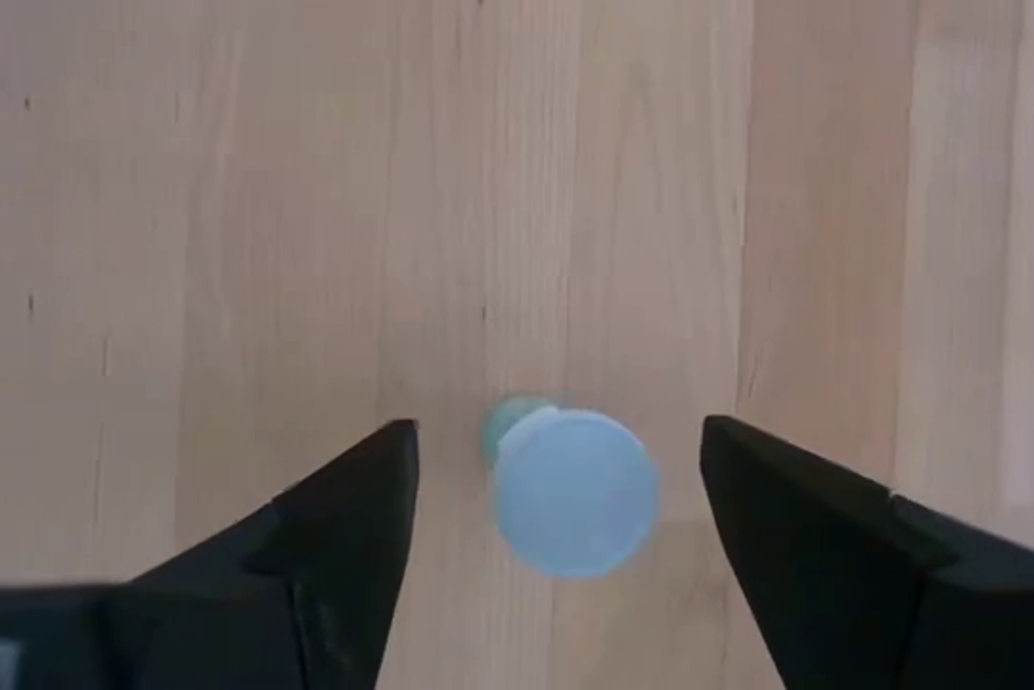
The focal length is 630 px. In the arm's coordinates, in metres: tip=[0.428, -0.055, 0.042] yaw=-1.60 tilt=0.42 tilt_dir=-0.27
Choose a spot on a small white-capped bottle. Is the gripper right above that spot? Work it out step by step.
Small white-capped bottle: at (567, 487)
Going straight down, the gripper lands at: (574, 449)
Error right in the picture ~ -0.003 m
Error up in the picture ~ -0.005 m
Picture right, in the arm's axes = (cos(yaw), sin(yaw)) = (cos(-1.60), sin(-1.60)) = (-0.029, -1.000)
Picture up, in the arm's axes = (-sin(yaw), cos(yaw)) = (1.000, -0.029)
Move = error right * picture right + error up * picture up = -0.003 * (-0.029, -1.000) + (-0.005) * (1.000, -0.029) = (-0.005, 0.003) m
Goal = tip + move = (0.428, -0.055) + (-0.005, 0.003) = (0.423, -0.052) m
Distance to move = sqrt((-0.005)**2 + 0.003**2) = 0.006 m
Lined up (within 0.02 m)? 0.006 < 0.02, so yes
